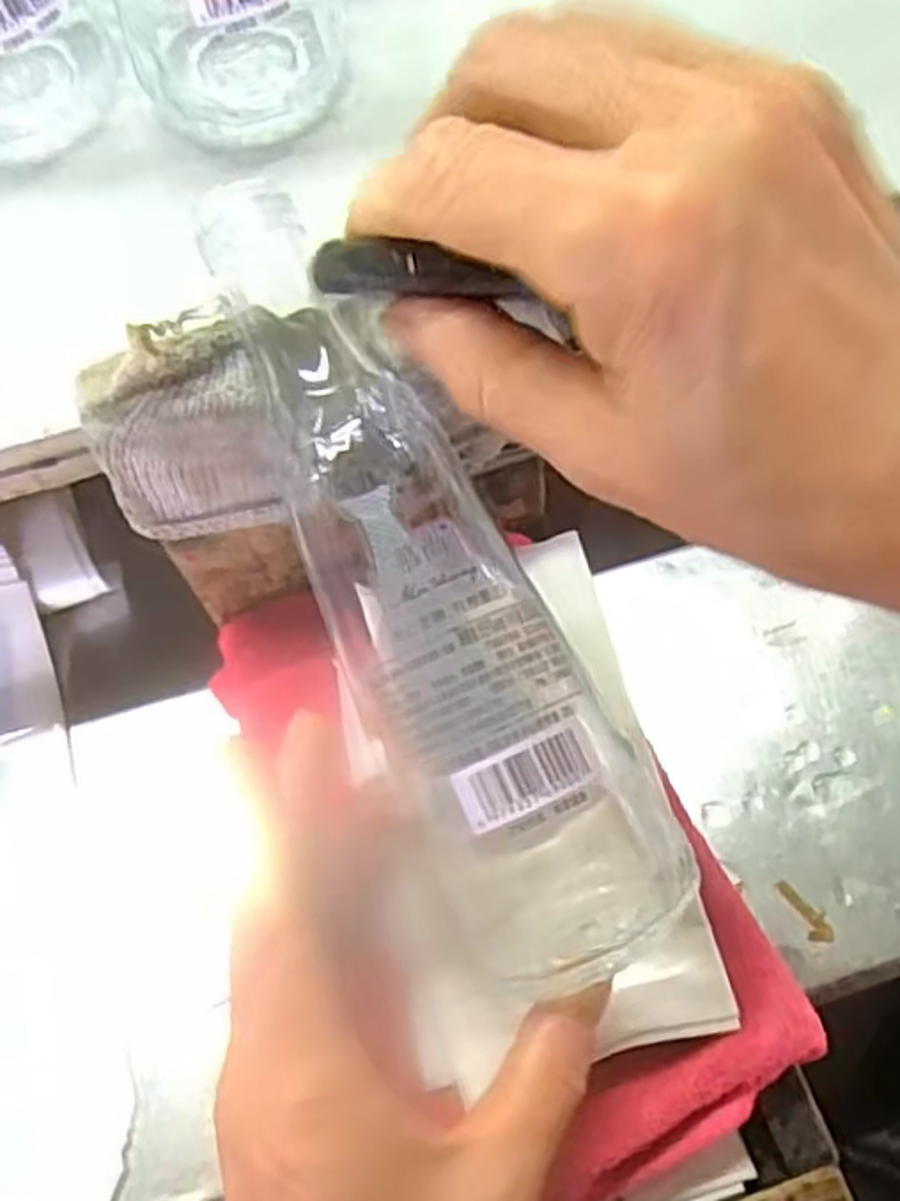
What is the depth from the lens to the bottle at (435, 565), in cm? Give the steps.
Edge pixels: (203, 205), (615, 972)
Physical size parallel to the image plane: about 22.0 cm
Size in pixels = sqrt((615 - 203)^2 + (972 - 205)^2) = 871 px
Focal length: about 1050 px
Distance = focal length * physical size / size in pixels = 1050 * 22.0 / 871 = 26.5 cm
